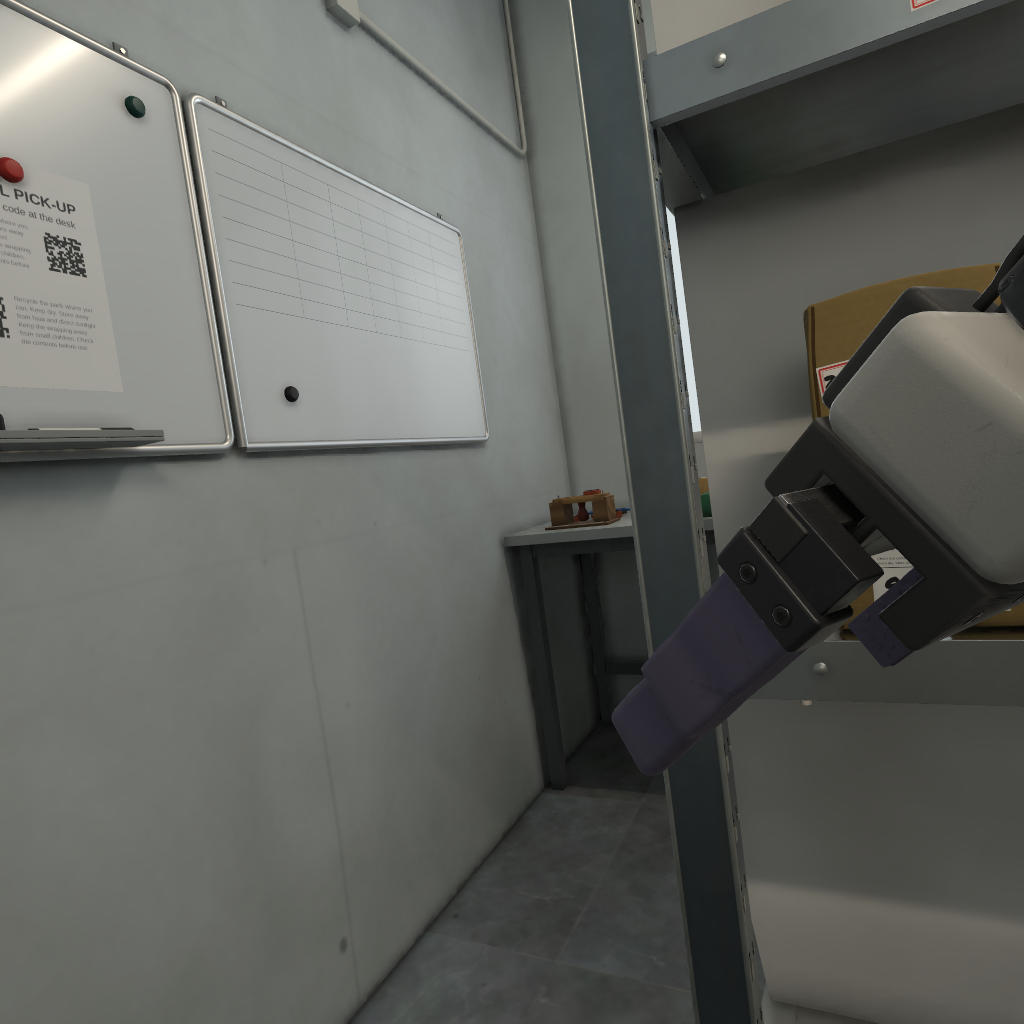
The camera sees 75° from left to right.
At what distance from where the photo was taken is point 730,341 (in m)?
0.605

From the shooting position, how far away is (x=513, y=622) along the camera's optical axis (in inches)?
79.34

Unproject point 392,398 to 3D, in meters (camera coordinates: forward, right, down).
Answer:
(1.559, -0.278, -0.264)

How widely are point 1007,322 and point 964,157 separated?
1.692 ft

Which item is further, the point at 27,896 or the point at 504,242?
the point at 504,242

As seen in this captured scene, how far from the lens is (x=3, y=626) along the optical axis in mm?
823

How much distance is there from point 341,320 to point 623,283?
43.27 inches

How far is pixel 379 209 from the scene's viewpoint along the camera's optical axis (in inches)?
62.38

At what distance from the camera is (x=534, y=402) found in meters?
2.307

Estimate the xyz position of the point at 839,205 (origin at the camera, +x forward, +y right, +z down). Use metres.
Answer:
(0.555, 0.271, -0.254)

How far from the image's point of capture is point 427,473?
1.681 meters

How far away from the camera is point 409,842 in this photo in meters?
1.480

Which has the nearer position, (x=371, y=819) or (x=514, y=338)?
(x=371, y=819)

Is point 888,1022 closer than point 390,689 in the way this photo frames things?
Yes

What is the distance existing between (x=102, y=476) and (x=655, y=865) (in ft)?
4.779

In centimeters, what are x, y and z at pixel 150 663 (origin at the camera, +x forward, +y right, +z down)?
(98.7, -53.2, 22.3)

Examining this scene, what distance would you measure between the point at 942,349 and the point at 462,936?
165.8 centimetres

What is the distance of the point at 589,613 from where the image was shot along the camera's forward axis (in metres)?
2.479

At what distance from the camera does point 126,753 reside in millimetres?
943

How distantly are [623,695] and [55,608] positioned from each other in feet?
6.607

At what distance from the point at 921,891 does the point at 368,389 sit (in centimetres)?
127.4

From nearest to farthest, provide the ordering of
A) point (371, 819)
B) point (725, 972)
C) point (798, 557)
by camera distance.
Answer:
point (798, 557)
point (725, 972)
point (371, 819)

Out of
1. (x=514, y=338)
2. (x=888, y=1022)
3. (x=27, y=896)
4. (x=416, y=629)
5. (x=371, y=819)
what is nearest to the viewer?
(x=888, y=1022)
